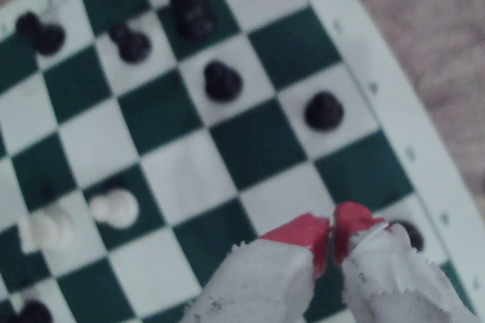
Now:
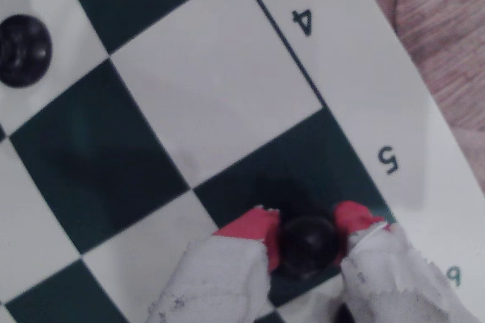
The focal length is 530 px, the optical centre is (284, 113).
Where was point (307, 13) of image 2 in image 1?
[375, 85]
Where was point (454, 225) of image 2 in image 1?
[445, 193]
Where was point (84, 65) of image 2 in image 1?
[266, 98]
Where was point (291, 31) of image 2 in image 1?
[370, 93]
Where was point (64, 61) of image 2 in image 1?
[255, 95]
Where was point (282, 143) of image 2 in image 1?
[362, 144]
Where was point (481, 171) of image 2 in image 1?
[459, 166]
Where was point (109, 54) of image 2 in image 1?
[280, 95]
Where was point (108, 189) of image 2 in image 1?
[270, 161]
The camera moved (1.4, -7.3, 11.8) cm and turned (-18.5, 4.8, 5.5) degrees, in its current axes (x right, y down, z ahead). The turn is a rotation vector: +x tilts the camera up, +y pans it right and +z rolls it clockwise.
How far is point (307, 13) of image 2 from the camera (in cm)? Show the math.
Same point in image 1: (375, 85)
Lens distortion: small
Corrected for the turn = (375, 85) rotated by (18.5, -4.8, -5.5) degrees = (323, -102)
Disparity in y = -102 - 13 = -115 px
Pixels from centre = -102 - 113 = -215 px
Depth = (focal length × move down - pixels from centre × move ahead) / disparity = (530 × (-7.3) - (-215) × 11.8) / (-115) = (-3869 - (-2537)) / (-115) = -1332 / (-115) = 11.6 cm
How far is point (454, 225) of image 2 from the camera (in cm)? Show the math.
Same point in image 1: (445, 193)
Lens distortion: too large to triangulate
Depth ≈ 11.9 cm
